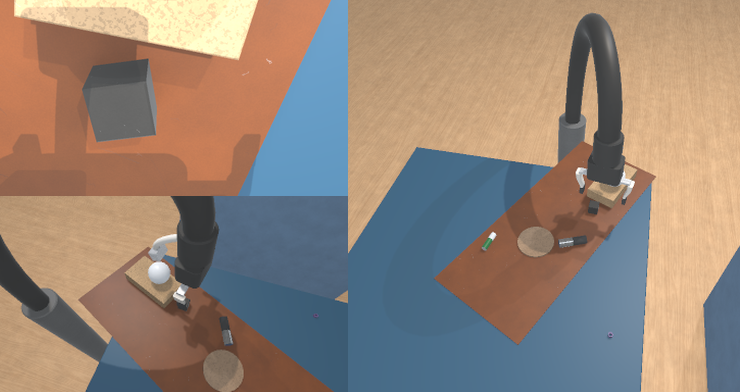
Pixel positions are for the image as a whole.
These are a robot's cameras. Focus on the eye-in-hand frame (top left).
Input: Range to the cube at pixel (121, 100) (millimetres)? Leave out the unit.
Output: 135
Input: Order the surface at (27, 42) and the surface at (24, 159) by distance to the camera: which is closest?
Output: surface at (27, 42)
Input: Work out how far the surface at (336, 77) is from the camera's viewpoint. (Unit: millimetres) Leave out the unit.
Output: 163
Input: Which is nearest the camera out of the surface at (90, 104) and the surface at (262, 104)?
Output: surface at (90, 104)
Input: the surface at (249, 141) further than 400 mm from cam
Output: No
